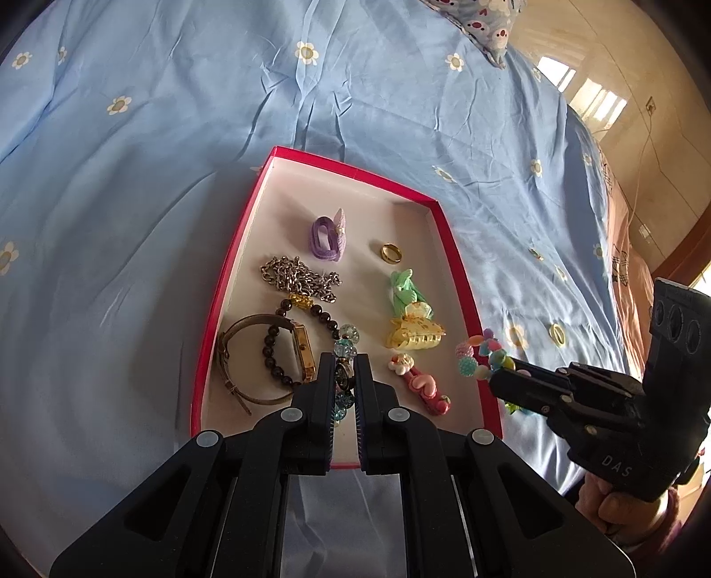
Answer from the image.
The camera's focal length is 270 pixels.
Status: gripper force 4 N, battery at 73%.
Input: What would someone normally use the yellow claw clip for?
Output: It is used to hold hair in place.
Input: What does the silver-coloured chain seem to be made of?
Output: Metal
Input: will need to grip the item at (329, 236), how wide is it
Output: 3.1 cm
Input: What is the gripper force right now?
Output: 4 N
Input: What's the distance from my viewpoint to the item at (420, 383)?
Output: 18.9 cm
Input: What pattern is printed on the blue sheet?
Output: Small white flowers with yellow centres
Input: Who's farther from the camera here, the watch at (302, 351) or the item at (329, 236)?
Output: the item at (329, 236)
